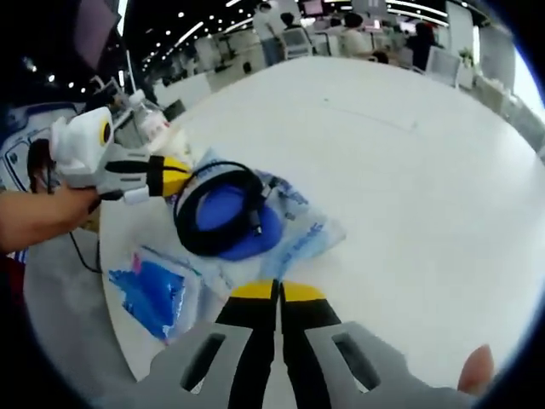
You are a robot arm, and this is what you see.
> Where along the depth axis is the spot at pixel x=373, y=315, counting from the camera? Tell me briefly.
Estimated at 11.2 cm.
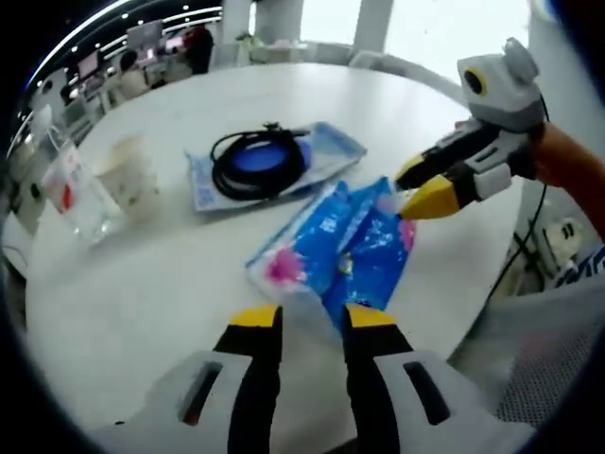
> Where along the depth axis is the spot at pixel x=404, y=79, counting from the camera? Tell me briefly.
Estimated at 113.4 cm.
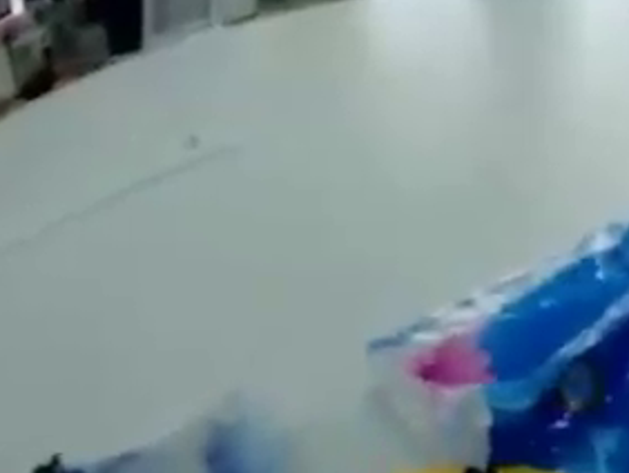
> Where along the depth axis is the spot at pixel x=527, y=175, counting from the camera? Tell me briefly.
Estimated at 25.5 cm.
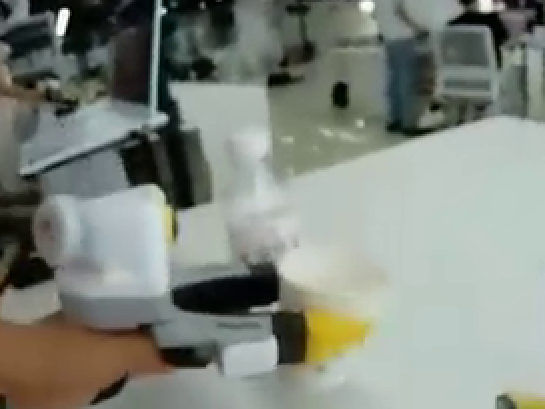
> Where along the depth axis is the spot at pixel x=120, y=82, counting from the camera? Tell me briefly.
Estimated at 81.9 cm.
